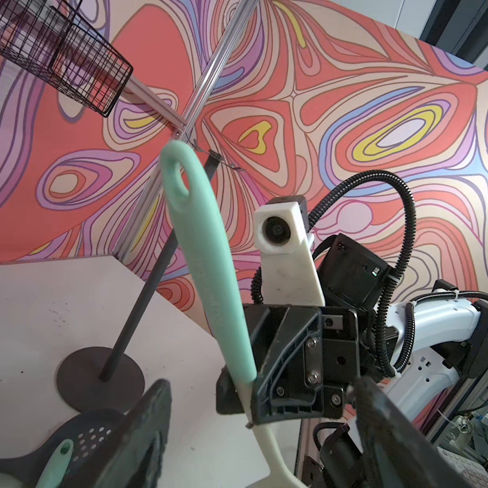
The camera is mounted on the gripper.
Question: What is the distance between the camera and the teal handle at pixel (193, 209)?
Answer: 9.8 centimeters

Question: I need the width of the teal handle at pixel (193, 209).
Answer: 1.8 centimeters

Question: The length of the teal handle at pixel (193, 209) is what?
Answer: 11.1 centimeters

